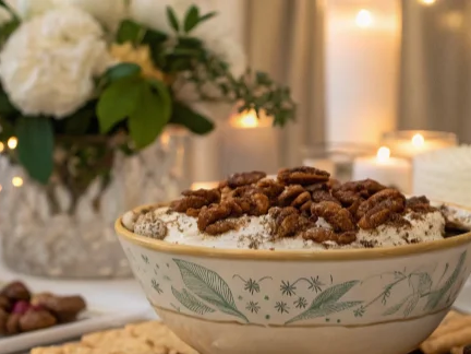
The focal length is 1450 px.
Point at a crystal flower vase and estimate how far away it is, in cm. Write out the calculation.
Pixel: (81, 209)
Endpoints: (2, 246), (183, 161)
Size in the image = sqrt((183 - 2)^2 + (246 - 161)^2) = 200 px
True size ≈ 18.2 cm
Depth = focal length * true size / size in the image = 1450 * 18.2 / 200 = 131.9 cm
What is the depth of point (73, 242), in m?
1.318
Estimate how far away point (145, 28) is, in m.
1.283
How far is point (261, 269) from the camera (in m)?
0.795
